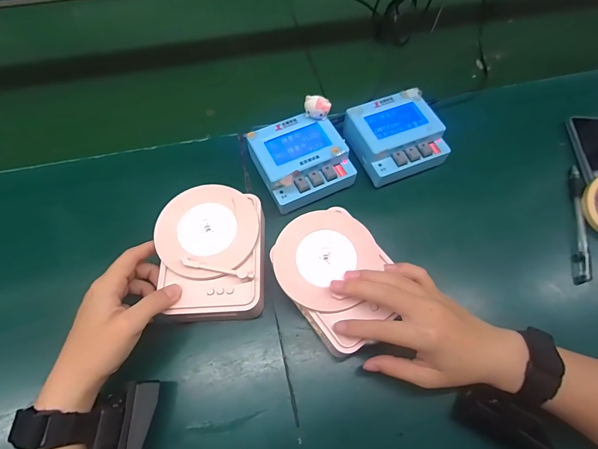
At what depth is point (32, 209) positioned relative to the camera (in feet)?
1.468

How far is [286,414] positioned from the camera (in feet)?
0.977

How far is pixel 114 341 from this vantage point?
26.0 cm

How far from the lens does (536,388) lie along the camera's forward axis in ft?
0.848

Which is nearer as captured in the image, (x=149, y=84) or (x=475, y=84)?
(x=475, y=84)

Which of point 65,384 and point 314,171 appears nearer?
point 65,384

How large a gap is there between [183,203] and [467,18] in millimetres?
524

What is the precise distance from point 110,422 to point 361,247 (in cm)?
25.3

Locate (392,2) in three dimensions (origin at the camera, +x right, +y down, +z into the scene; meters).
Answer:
(0.157, -0.371, 0.540)

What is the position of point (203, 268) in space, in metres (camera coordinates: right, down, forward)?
(-0.089, 0.041, 0.305)

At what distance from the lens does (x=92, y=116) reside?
0.564 m

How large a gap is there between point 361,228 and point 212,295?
159 mm

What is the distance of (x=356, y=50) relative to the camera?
0.558 m

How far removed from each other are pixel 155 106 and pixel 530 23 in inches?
30.92

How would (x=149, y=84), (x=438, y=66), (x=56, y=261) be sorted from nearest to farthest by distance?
1. (x=56, y=261)
2. (x=438, y=66)
3. (x=149, y=84)

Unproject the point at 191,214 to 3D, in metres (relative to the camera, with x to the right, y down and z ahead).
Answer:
(-0.111, -0.011, 0.337)

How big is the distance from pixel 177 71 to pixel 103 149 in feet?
0.647

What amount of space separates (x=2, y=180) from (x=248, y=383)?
39.9 centimetres

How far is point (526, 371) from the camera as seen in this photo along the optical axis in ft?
0.864

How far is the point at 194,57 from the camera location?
2.027 ft

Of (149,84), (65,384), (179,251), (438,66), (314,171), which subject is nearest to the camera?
(65,384)

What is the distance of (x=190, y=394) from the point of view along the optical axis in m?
0.301

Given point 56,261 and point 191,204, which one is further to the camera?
point 56,261
